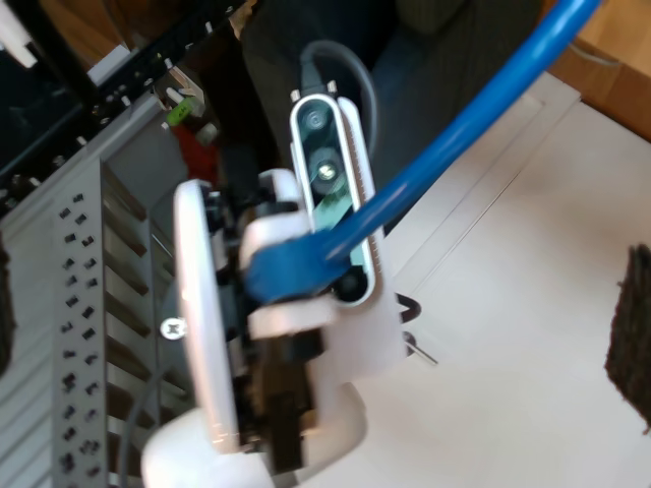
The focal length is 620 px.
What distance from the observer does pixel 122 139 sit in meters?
3.68

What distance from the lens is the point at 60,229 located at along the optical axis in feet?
11.76

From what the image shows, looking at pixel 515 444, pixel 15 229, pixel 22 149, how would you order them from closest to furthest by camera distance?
pixel 22 149 < pixel 515 444 < pixel 15 229

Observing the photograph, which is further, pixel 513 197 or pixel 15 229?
pixel 15 229

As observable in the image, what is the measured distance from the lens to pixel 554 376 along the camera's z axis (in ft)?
5.58

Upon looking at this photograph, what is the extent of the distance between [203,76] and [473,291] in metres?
1.76

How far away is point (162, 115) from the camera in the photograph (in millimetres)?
3404

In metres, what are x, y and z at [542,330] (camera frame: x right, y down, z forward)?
(0.589, 0.250, 1.750)

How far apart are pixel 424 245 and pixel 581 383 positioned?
56.6cm

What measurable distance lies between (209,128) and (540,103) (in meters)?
1.75

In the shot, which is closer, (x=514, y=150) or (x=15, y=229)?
(x=514, y=150)

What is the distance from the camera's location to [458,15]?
1.20 metres

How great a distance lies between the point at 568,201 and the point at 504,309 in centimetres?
40.6

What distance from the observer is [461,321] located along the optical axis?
1.76 meters

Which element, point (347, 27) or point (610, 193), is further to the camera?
point (610, 193)

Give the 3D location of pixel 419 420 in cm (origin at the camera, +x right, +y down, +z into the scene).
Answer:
(23.1, 47.5, 165.4)

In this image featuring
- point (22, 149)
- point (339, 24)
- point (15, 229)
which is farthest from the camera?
point (15, 229)

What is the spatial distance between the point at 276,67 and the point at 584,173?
48.83 inches

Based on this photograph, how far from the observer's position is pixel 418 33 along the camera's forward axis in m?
1.17

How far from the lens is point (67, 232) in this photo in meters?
3.59

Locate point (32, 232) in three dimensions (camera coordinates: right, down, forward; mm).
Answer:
(-1700, -54, 3530)

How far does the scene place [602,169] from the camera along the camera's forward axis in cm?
192.7

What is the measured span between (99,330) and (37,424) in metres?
0.57
